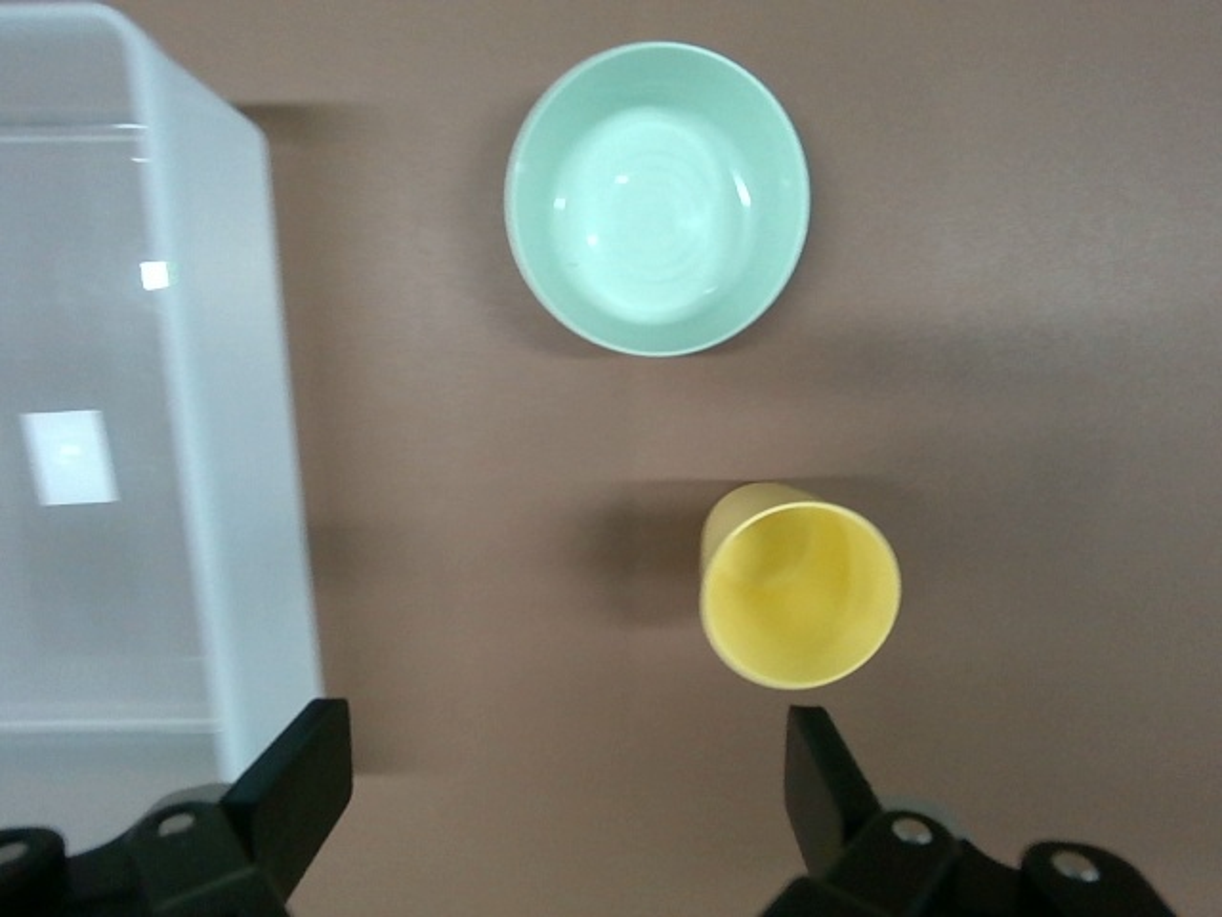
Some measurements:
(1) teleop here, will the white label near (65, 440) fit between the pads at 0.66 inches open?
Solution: no
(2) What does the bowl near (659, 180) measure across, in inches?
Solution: 4.7
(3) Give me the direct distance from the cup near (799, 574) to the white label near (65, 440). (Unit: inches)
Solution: 14.4
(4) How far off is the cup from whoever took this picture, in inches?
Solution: 14.5
